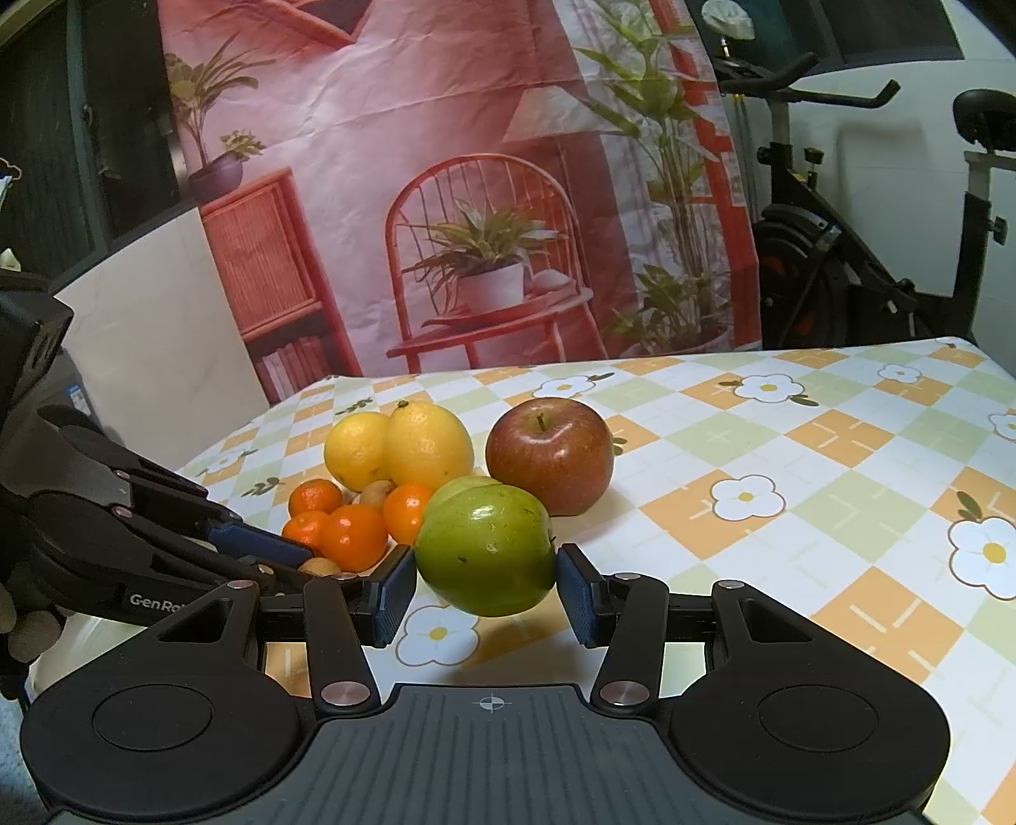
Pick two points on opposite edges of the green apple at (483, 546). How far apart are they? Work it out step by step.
Physical size: about 4.0 cm
Endpoints: (477, 486), (492, 616)
Size in the image = sqrt((492 - 477)^2 + (616 - 486)^2) = 131 px
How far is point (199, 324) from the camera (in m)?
1.059
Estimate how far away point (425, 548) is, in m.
0.139
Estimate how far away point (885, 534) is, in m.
0.153
